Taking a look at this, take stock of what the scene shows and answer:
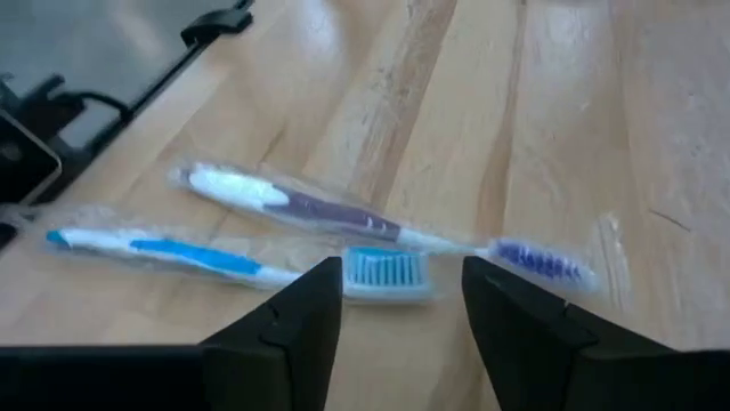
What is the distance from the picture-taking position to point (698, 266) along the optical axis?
0.12 m

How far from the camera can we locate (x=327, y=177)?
174mm

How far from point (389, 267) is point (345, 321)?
24 millimetres

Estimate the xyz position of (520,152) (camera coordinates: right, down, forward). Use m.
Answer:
(0.068, -0.024, 0.163)

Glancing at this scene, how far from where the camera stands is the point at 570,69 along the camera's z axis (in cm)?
19.2

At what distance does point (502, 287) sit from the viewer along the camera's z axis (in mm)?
83

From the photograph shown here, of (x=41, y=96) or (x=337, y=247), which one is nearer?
(x=337, y=247)

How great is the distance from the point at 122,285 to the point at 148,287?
0.51 inches

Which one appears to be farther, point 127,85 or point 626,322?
point 127,85

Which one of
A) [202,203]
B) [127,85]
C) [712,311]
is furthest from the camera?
[127,85]

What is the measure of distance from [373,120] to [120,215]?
0.14 m

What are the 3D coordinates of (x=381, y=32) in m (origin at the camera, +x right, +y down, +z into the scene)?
(0.011, -0.120, 0.254)

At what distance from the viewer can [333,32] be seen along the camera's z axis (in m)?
0.27

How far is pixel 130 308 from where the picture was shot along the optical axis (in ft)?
0.48

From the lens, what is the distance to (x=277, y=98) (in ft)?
0.74

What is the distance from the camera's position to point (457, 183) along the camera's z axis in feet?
0.52

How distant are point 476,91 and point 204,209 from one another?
150 mm
